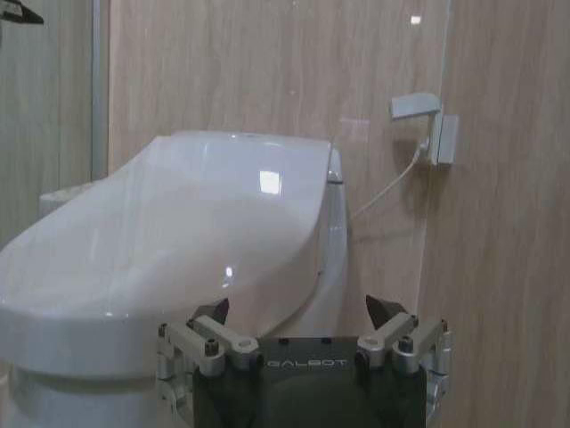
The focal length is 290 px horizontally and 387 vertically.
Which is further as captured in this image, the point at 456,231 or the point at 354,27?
the point at 354,27

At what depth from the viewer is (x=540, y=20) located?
1.284 feet

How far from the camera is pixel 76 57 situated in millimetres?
869

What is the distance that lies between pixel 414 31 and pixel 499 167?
492mm

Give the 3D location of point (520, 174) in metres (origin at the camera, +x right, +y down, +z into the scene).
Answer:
(0.321, -0.046, 0.392)

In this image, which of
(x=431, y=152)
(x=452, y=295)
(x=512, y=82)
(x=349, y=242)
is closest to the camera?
(x=512, y=82)

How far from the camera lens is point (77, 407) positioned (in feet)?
0.732

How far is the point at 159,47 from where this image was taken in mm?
916

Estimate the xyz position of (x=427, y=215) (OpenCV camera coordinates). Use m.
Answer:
(0.375, -0.007, 0.767)

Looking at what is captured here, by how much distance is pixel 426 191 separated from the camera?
0.779m

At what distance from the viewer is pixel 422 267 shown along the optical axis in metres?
0.756

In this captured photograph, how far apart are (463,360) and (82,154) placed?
3.626ft

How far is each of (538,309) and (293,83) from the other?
0.712 meters

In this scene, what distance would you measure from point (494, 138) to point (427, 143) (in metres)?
0.258

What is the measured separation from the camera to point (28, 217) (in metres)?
0.893

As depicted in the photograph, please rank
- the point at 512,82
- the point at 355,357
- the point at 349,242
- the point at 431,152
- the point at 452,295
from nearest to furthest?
the point at 355,357
the point at 512,82
the point at 452,295
the point at 431,152
the point at 349,242

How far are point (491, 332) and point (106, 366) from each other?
0.479 m

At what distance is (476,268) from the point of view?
477 mm

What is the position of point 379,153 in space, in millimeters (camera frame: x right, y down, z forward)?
(267, -142, 833)

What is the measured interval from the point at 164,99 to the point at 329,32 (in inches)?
21.25

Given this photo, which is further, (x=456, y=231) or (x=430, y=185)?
(x=430, y=185)

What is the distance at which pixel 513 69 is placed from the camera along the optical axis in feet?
1.449

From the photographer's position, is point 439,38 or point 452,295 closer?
point 452,295
